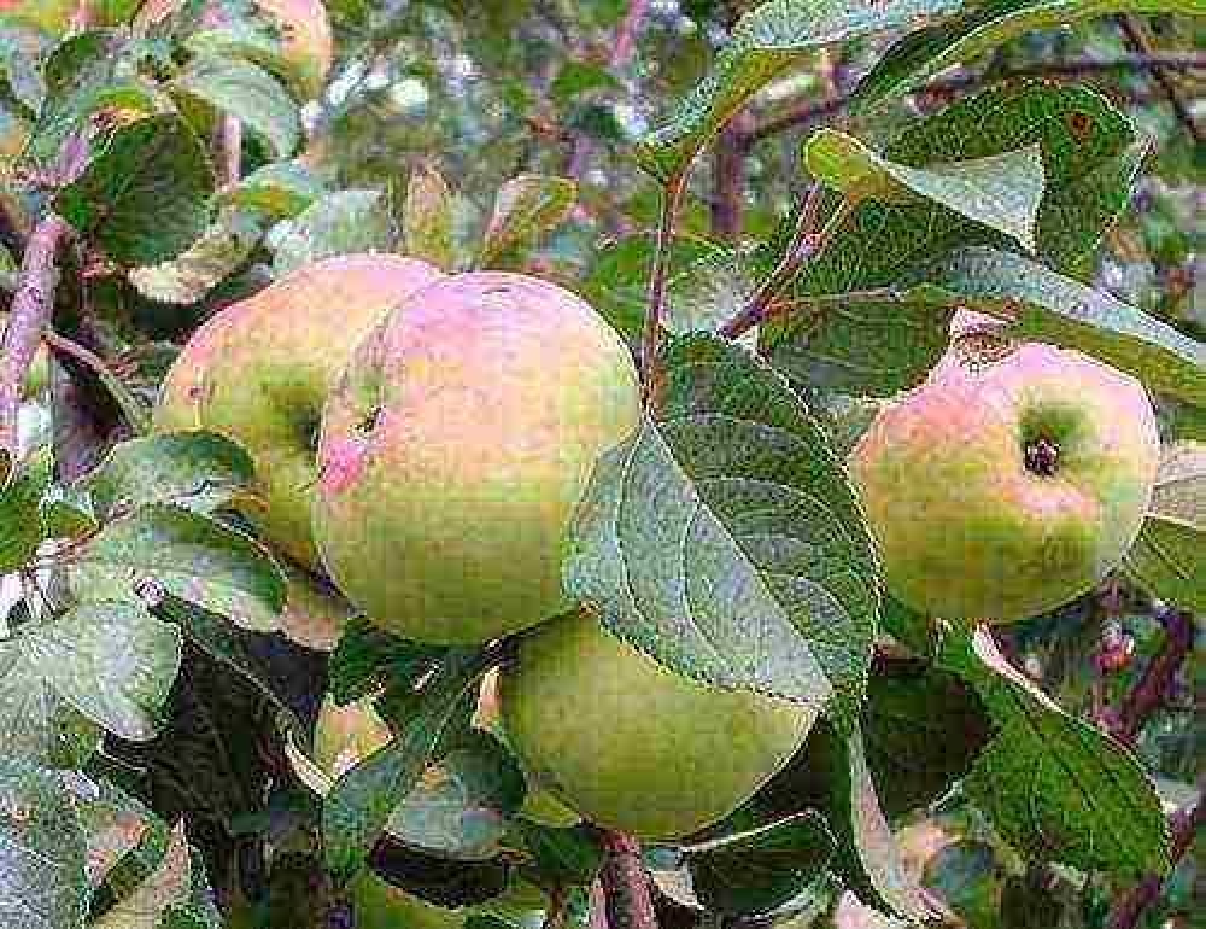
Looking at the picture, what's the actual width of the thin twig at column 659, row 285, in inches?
0.1 in.
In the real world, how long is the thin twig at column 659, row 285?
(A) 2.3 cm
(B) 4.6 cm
B
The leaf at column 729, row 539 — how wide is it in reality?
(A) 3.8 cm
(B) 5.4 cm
B
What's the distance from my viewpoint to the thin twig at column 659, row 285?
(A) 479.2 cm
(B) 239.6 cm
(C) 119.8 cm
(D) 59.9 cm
D
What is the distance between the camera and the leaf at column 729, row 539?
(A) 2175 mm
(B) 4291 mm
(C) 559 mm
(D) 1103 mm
C
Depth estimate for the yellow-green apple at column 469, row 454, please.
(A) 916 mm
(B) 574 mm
B
